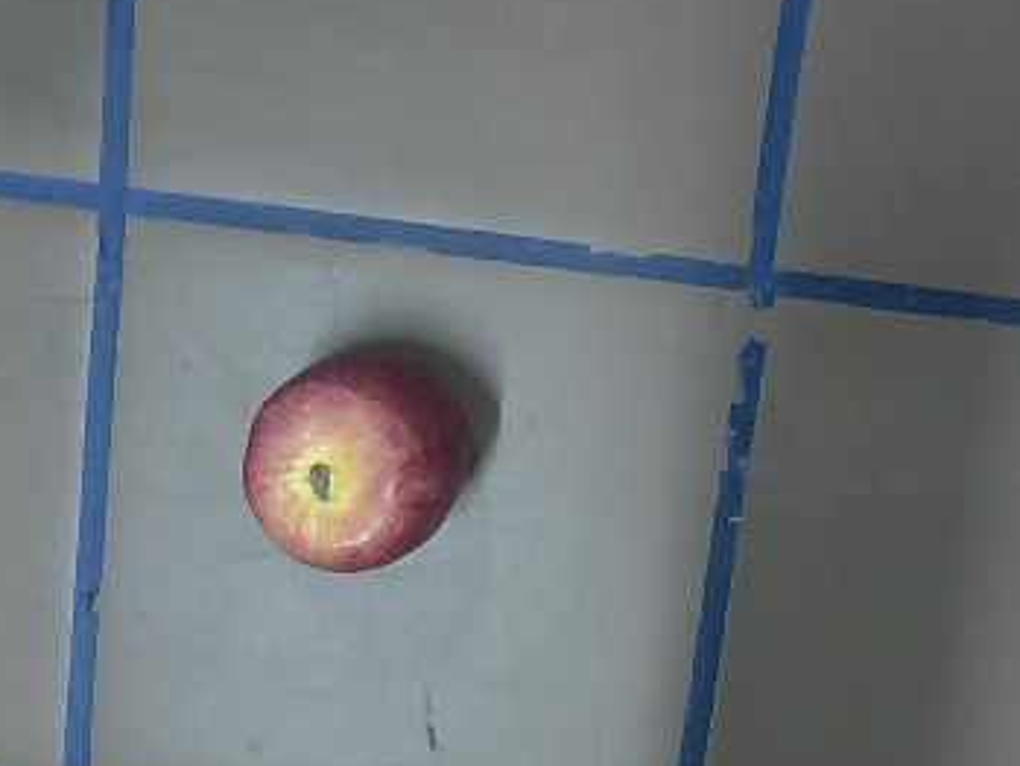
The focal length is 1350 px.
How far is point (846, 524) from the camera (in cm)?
51.2
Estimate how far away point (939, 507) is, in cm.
50.9
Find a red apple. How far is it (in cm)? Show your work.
Pixel: (360, 445)
Opposite edges: (274, 540), (437, 377)
Apparent size = √((437 - 274)² + (540 - 377)²) = 231 px
Real size ≈ 8.0 cm
Depth = focal length · real size / apparent size = 1350 · 8.0 / 231 = 46.8 cm
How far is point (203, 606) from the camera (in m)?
0.526
